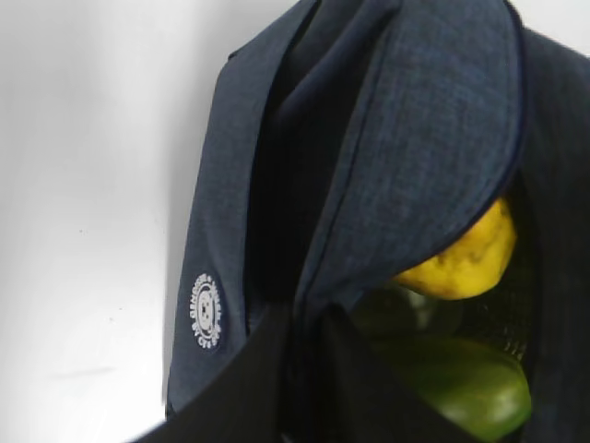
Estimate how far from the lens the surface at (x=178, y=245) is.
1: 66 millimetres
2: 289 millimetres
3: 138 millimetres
2
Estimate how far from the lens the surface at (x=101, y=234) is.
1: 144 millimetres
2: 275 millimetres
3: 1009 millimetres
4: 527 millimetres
2
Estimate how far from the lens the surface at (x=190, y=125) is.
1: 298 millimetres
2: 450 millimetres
1
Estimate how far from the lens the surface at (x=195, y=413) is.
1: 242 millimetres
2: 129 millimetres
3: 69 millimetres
3
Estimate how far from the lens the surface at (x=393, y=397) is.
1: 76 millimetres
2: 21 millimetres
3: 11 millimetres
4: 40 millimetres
1
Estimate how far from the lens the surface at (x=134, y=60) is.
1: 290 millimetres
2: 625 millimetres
1
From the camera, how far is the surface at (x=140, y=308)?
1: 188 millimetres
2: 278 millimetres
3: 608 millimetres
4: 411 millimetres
2
